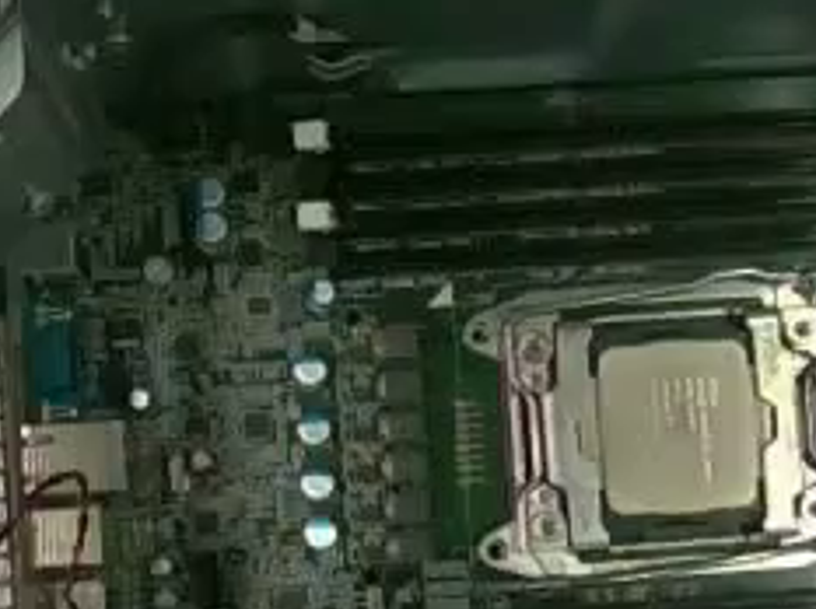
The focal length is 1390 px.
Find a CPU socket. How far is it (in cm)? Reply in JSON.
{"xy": [674, 418], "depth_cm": 35.2}
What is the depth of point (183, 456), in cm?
35.4
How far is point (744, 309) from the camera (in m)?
0.355
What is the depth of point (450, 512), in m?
0.357
